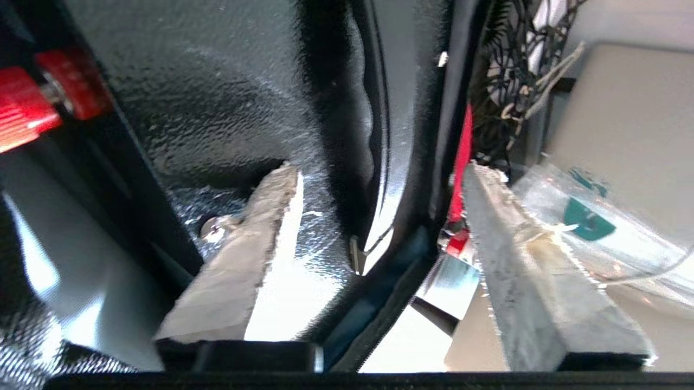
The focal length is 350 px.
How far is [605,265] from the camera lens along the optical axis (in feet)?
1.704

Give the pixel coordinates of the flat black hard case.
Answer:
(217,108)

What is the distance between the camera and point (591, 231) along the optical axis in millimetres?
539

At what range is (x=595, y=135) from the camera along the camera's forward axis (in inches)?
26.91

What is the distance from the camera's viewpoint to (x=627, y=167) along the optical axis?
0.680 metres

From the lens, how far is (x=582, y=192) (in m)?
0.575

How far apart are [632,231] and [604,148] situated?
24.0 cm

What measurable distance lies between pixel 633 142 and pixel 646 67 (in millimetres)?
140

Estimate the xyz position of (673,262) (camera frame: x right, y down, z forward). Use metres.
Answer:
(0.465, 0.096, 0.498)

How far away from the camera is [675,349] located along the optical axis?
53.7 centimetres

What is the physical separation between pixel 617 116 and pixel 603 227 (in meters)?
0.282

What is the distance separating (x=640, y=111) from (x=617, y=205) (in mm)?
272

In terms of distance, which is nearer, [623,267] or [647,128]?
[623,267]

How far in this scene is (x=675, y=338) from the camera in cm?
53.1

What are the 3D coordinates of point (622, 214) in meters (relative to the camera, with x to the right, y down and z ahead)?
(0.413, 0.027, 0.524)

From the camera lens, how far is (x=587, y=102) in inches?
26.58
